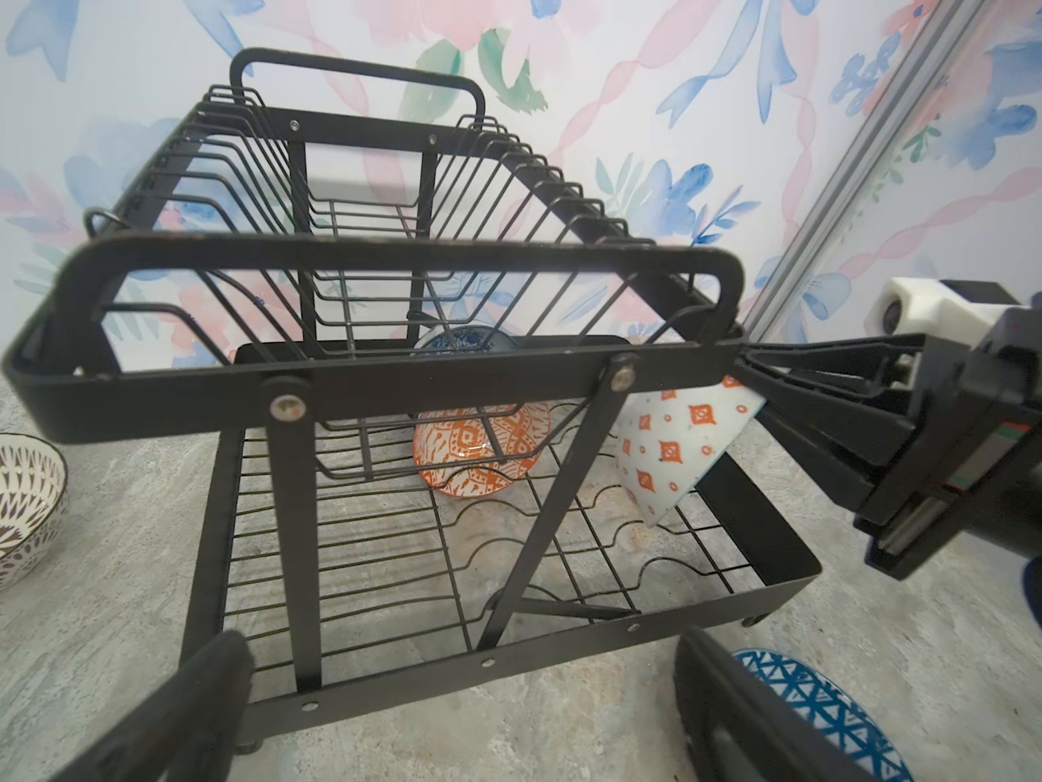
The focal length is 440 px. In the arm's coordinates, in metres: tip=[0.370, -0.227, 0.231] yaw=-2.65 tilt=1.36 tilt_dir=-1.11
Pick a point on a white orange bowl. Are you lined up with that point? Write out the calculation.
White orange bowl: pixel (680, 440)
Spot straight below the gripper: below the picture
Offset right in the picture: about 0.116 m
Offset up in the picture: about 0.116 m
Picture right, in the arm's axes = (cos(yaw), sin(yaw)) = (cos(-2.65), sin(-2.65)) = (-0.882, -0.472)
Picture up, in the arm's axes = (-sin(yaw), cos(yaw)) = (0.472, -0.882)
Move = offset right * picture right + offset up * picture up = 0.116 * (-0.882, -0.472) + 0.116 * (0.472, -0.882) = (-0.048, -0.157) m
New position = tip + move = (0.370, -0.227) + (-0.048, -0.157) = (0.322, -0.384) m
Length of the move = sqrt((-0.048)^2 + (-0.157)^2) = 0.164 m
Lined up (within 0.02 m)? 0.164 >= 0.02, so no
